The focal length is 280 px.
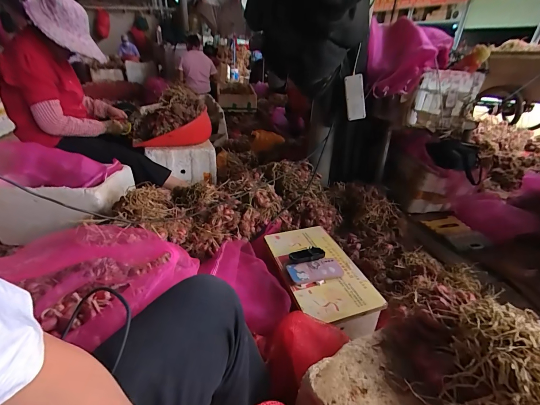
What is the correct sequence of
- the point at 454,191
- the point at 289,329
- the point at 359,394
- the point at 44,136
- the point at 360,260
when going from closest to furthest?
the point at 359,394, the point at 289,329, the point at 360,260, the point at 44,136, the point at 454,191

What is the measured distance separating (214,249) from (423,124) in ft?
3.711

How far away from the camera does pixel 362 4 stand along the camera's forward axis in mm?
1144

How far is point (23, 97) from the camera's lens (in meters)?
1.247

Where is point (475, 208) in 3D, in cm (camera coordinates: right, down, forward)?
(119.0, 3.3, 162.3)

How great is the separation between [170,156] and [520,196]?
2.140m

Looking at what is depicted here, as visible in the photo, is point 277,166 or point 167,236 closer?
point 167,236

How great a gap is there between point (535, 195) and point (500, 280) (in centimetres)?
80.9

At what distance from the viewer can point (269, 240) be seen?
3.331 ft

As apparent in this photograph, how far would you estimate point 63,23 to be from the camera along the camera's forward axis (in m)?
1.225

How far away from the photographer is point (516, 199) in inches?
69.64

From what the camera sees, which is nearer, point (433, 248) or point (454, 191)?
point (433, 248)

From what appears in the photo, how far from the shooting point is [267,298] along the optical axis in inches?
32.05

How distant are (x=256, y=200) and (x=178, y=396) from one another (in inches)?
32.21

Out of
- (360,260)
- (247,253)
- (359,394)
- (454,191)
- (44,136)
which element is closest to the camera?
(359,394)

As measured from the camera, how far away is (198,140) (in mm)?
1610

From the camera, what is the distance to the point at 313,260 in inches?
35.01

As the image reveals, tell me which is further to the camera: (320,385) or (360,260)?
(360,260)

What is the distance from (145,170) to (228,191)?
574 mm

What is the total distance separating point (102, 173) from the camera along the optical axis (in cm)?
124.9

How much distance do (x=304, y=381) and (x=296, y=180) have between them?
0.998 meters

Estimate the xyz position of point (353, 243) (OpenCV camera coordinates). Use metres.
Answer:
(0.353, 0.173, 1.181)

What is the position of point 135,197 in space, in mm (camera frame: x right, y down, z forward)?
(-510, -19, 1060)
